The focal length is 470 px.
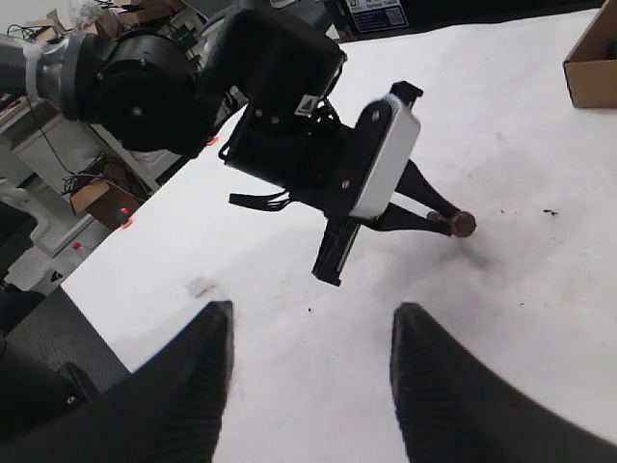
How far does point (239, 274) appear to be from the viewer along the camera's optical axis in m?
0.50

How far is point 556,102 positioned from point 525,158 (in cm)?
7.6

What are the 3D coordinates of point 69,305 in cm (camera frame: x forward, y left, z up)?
(65.0, 33.4, -12.9)

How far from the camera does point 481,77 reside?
1.759 ft

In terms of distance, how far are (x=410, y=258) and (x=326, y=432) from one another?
151mm

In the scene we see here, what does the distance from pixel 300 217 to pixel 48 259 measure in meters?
2.43

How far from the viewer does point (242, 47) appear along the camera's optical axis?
269 millimetres

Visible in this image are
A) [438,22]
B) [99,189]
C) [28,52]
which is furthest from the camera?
[99,189]

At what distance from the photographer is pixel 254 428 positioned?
358 mm

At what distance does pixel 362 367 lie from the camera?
34.8 cm

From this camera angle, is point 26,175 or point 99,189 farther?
point 26,175

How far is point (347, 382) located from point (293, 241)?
0.18 meters

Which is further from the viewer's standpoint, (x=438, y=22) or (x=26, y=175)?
(x=26, y=175)

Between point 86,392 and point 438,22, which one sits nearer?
point 86,392

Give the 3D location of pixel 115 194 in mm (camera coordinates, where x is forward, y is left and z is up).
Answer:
(2256, 948, 77)

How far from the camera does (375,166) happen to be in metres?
0.25

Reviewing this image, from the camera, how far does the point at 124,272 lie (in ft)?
2.09

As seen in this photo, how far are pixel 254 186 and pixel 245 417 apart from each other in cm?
31.8

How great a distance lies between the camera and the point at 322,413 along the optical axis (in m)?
0.34

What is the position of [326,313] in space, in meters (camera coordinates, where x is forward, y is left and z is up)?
(0.403, -0.010, -0.087)

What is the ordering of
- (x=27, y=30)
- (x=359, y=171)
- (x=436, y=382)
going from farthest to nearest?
(x=27, y=30) > (x=359, y=171) > (x=436, y=382)

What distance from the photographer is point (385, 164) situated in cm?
25.2

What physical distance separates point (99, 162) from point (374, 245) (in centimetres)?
220.7
